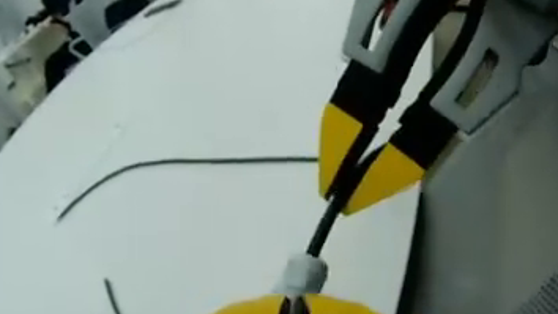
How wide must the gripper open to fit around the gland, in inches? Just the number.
0.6
